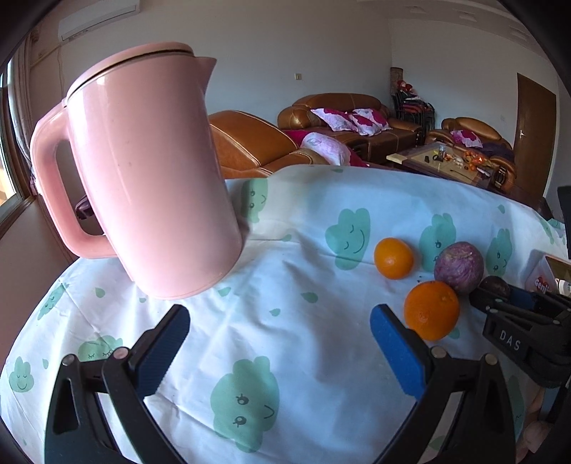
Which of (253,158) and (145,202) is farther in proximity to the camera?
(253,158)

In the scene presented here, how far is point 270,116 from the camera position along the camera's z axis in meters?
2.164

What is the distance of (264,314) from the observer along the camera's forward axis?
162 mm

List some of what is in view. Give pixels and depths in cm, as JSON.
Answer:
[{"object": "big orange", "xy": [431, 310], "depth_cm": 11.7}, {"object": "tall pink kettle", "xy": [150, 171], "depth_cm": 12.6}]

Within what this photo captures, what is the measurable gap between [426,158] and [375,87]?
2581 millimetres

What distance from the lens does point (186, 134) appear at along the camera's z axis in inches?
5.30

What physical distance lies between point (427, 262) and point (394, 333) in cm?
14.5

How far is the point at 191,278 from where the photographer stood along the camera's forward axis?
0.603 feet

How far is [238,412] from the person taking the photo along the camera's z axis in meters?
0.105

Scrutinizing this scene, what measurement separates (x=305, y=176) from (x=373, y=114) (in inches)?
114.56

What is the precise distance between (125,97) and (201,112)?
6.8cm

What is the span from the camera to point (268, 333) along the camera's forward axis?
0.149 metres

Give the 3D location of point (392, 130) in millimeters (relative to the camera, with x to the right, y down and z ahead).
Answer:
(1506, -1501, 2323)

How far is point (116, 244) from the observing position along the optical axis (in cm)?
15.7

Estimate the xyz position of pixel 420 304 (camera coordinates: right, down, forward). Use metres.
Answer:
(0.098, 0.042, 0.124)

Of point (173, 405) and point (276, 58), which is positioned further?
point (276, 58)

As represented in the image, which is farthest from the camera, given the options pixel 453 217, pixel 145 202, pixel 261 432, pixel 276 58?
pixel 276 58

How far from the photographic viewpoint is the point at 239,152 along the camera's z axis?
3.029 feet
